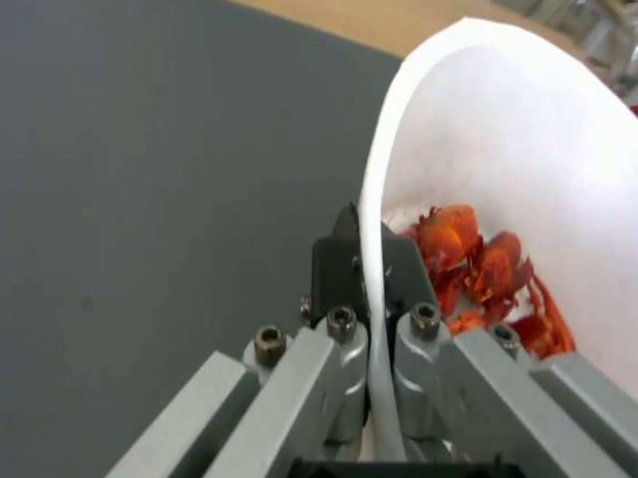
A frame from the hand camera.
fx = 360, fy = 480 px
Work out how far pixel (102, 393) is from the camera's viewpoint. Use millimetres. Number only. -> 182
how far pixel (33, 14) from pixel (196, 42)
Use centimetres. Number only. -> 12.0
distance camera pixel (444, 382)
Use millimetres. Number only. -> 89
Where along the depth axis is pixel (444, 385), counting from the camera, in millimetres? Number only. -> 89
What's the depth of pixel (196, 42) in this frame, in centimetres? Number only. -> 32.6
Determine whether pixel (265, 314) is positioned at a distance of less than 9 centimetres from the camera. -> no
